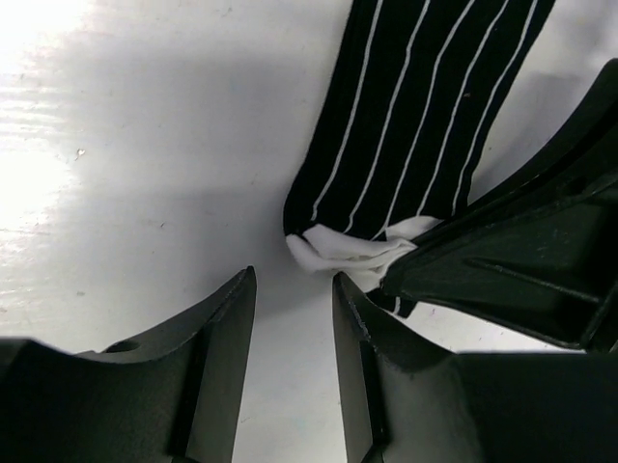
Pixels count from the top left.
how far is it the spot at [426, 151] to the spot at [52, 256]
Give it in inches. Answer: 6 inches
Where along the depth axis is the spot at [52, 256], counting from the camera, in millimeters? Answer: 121 millimeters
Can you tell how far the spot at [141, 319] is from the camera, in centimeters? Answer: 14 centimeters
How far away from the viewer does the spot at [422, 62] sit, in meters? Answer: 0.14 meters
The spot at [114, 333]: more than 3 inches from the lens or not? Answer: Yes
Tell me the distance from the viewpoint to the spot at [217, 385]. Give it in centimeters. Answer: 9 centimeters
